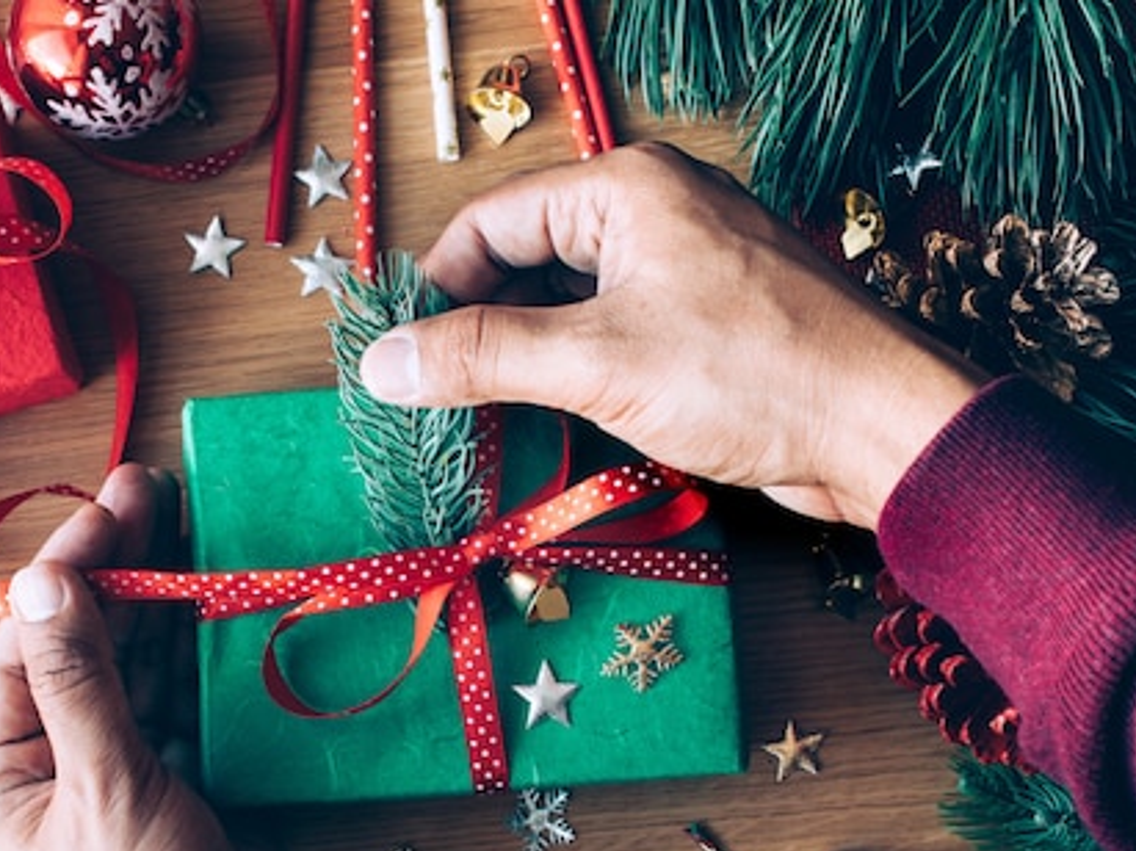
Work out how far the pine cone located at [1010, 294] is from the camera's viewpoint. Around 57.9 cm.
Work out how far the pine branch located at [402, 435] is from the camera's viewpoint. Around 58.1 cm.
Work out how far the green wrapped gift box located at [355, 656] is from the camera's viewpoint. Around 60.6 cm.
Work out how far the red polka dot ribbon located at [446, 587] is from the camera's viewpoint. Around 59.0 cm.
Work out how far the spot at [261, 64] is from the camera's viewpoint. Around 65.0 cm.
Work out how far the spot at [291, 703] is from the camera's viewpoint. Around 59.5 cm.
